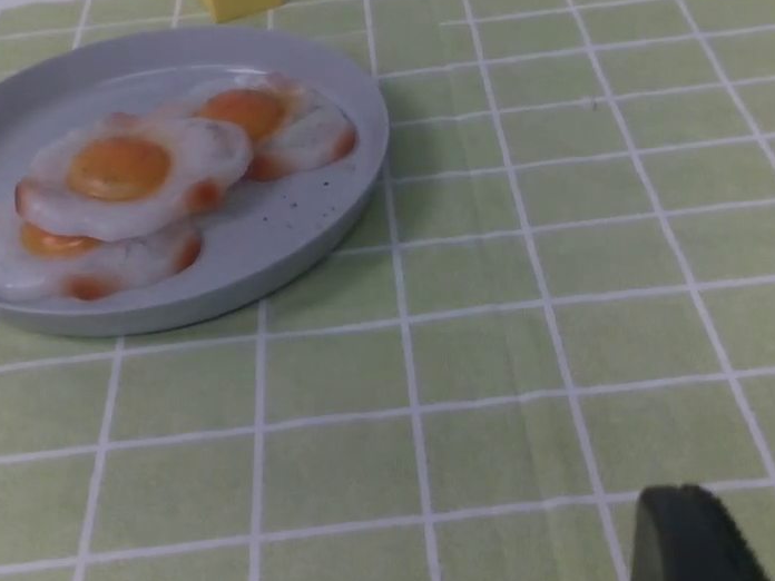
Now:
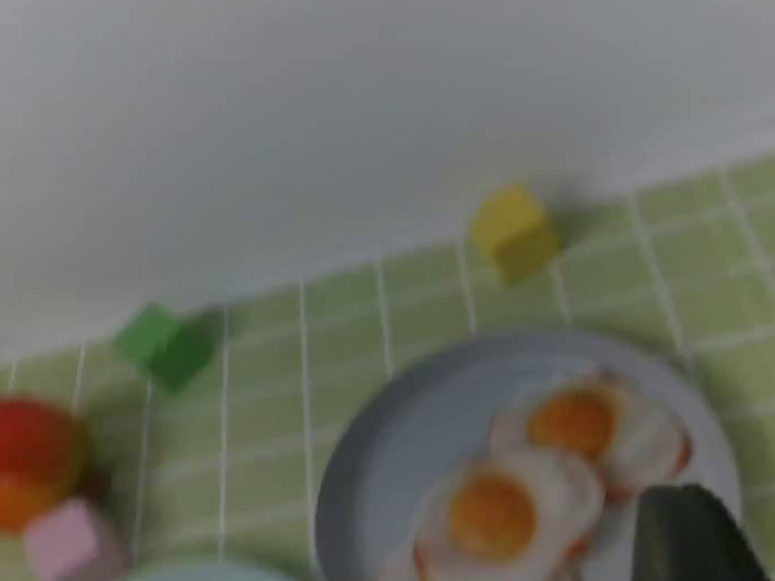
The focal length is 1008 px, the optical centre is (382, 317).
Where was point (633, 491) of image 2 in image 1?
[284, 168]
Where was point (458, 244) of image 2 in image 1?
out of view
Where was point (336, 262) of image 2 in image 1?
out of view
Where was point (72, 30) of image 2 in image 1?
out of view
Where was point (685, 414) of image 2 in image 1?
[356, 112]
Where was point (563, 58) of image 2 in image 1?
out of view
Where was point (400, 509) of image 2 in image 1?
[26, 176]
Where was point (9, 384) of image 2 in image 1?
out of view
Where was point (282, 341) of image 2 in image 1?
out of view
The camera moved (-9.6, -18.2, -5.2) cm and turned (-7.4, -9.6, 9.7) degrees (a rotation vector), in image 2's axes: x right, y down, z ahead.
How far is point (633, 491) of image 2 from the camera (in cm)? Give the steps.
Same point in image 1: (284, 168)
Lens distortion: small
Without the rotation = (284, 168) rotated by (7.4, 9.6, -9.7) degrees = (417, 38)
Disparity in y = 38 − 491 = -453 px
Pixels from centre = 38 − 317 = -279 px
Depth = (focal length × move down − pixels from centre × move ahead) / disparity = (1008 × (-18.2) − (-279) × (-5.2)) / (-453) = (-18345.6 − 1450.8) / (-453) = -19796.4 / (-453) = 43.7 cm
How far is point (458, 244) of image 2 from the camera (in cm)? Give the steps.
Same point in image 1: out of view, so can't triangulate
Depth by eye ≈ 56.8 cm
